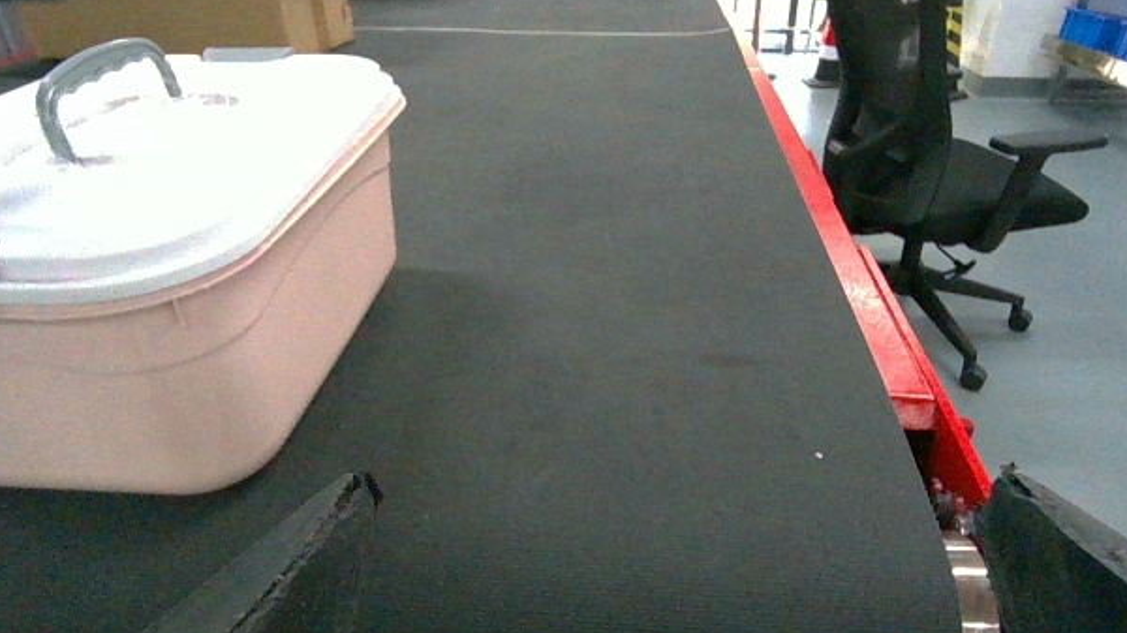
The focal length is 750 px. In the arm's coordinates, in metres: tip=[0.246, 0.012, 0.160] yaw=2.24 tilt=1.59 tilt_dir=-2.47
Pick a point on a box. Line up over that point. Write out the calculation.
Box: at (179, 365)
Going straight down, the gripper lands: below the picture
Error right in the picture ~ -0.202 m
Error up in the picture ~ 0.206 m
Picture right, in the arm's axes = (cos(yaw), sin(yaw)) = (cos(2.24), sin(2.24)) = (-0.620, 0.784)
Picture up, in the arm's axes = (-sin(yaw), cos(yaw)) = (-0.784, -0.620)
Move = error right * picture right + error up * picture up = -0.202 * (-0.620, 0.784) + 0.206 * (-0.784, -0.620) = (-0.036, -0.286) m
New position = tip + move = (0.246, 0.012) + (-0.036, -0.286) = (0.210, -0.274) m
Distance to move = sqrt((-0.036)**2 + (-0.286)**2) = 0.288 m
Lined up to begin with (within 0.02 m)? 0.288 >= 0.02, so no
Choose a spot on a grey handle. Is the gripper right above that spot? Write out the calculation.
Grey handle: at (94, 61)
Going straight down, the gripper lands: below the picture
Error right in the picture ~ -0.284 m
Error up in the picture ~ 0.334 m
Picture right, in the arm's axes = (cos(yaw), sin(yaw)) = (cos(2.24), sin(2.24)) = (-0.620, 0.784)
Picture up, in the arm's axes = (-sin(yaw), cos(yaw)) = (-0.784, -0.620)
Move = error right * picture right + error up * picture up = -0.284 * (-0.620, 0.784) + 0.334 * (-0.784, -0.620) = (-0.086, -0.430) m
New position = tip + move = (0.246, 0.012) + (-0.086, -0.430) = (0.160, -0.418) m
Distance to move = sqrt((-0.086)**2 + (-0.430)**2) = 0.439 m
Lined up (within 0.02 m)? 0.439 >= 0.02, so no
